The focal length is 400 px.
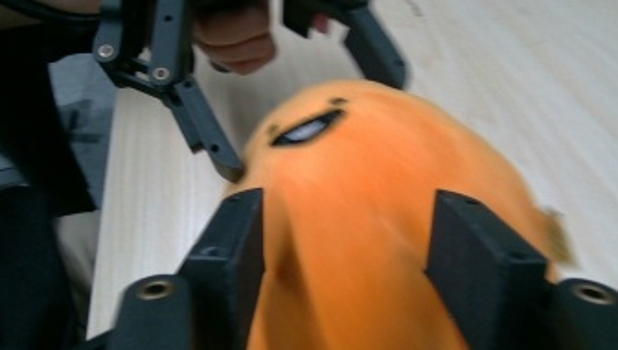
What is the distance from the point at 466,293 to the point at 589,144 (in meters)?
0.220

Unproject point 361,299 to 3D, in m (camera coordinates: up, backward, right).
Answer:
(-0.031, -0.099, 0.013)

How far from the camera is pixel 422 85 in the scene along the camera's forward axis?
29.1cm

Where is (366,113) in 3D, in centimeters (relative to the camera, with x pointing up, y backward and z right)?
(2.1, -13.8, 2.0)

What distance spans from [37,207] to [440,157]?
1.176 feet

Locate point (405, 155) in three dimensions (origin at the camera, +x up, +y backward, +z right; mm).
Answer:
(6, -127, 31)

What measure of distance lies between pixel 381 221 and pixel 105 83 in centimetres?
161.2

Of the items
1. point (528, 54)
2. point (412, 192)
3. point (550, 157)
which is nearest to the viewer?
point (412, 192)

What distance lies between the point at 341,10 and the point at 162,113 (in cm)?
18.2

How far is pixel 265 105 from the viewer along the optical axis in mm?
296

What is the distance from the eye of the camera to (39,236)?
0.318 m

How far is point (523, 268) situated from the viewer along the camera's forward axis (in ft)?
0.210

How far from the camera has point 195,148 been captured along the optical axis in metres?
0.147

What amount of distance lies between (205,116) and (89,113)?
1.451 metres

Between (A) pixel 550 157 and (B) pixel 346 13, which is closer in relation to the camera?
(B) pixel 346 13

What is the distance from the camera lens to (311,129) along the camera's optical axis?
137 millimetres

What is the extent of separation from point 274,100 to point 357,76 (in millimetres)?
65

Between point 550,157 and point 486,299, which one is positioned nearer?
point 486,299

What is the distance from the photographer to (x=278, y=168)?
131mm

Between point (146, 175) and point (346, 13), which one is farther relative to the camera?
point (146, 175)

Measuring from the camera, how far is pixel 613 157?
0.233 metres

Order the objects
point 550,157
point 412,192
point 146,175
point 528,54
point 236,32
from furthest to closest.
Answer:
point 528,54 > point 146,175 > point 550,157 > point 236,32 > point 412,192

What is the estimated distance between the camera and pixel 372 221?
0.115m
